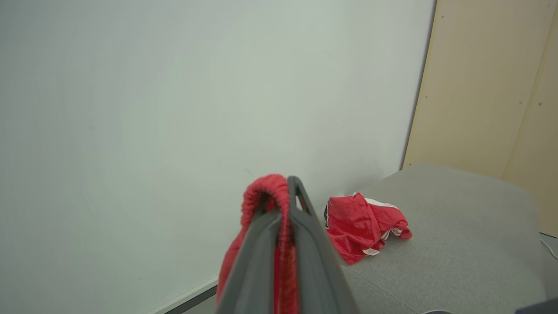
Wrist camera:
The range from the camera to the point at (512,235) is 53.6 cm.
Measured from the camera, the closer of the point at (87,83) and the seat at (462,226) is the point at (87,83).
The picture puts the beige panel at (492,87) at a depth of 101.1 cm.
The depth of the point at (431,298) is 39.7 cm.
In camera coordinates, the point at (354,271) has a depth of 47.6 cm.
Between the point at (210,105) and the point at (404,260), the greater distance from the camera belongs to the point at (210,105).
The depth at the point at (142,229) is 53.9 cm.
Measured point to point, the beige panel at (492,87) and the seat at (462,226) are 89.5 cm apart.
